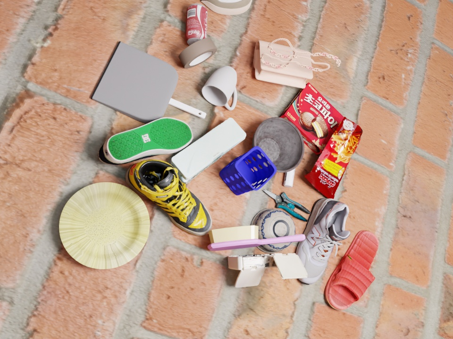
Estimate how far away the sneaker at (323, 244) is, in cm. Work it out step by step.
Edge pixels: (338, 201), (306, 284)
Real size across the view ~ 22.8 cm
Size in pixels = sqrt((338 - 306)**2 + (284 - 201)**2) = 89 px
Focal length ~ 430 px
Distance = focal length * real size / size in pixels = 430 * 22.8 / 89 = 110.2 cm
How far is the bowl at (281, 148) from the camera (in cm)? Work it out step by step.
Edge pixels: (261, 122), (299, 163)
Real size across the view ~ 14.6 cm
Size in pixels = sqrt((299 - 261)**2 + (163 - 122)**2) = 56 px
Distance = focal length * real size / size in pixels = 430 * 14.6 / 56 = 112.1 cm
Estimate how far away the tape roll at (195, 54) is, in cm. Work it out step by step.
Edge pixels: (181, 62), (214, 43)
Real size across the view ~ 9.4 cm
Size in pixels = sqrt((214 - 181)**2 + (62 - 43)**2) = 38 px
Distance = focal length * real size / size in pixels = 430 * 9.4 / 38 = 106.4 cm
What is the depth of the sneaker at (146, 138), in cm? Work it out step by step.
Edge pixels: (99, 152), (192, 132)
Real size across the view ~ 21.9 cm
Size in pixels = sqrt((192 - 99)**2 + (152 - 132)**2) = 95 px
Distance = focal length * real size / size in pixels = 430 * 21.9 / 95 = 99.1 cm
